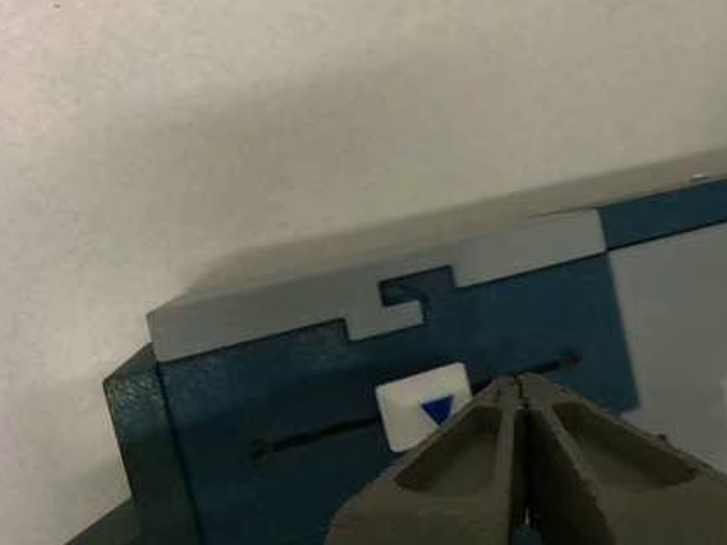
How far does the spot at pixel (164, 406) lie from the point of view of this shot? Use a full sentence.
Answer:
Looking through the camera, the spot at pixel (164, 406) is about 15.0cm away.
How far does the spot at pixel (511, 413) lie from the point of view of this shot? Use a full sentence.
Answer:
Looking through the camera, the spot at pixel (511, 413) is about 11.4cm away.
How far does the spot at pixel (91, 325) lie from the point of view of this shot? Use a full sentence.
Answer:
Looking through the camera, the spot at pixel (91, 325) is about 23.1cm away.
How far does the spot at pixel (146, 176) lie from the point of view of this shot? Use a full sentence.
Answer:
Looking through the camera, the spot at pixel (146, 176) is about 23.4cm away.
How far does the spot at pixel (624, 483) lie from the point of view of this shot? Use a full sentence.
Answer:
Looking through the camera, the spot at pixel (624, 483) is about 8.6cm away.
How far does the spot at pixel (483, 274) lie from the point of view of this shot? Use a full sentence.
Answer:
Looking through the camera, the spot at pixel (483, 274) is about 16.1cm away.
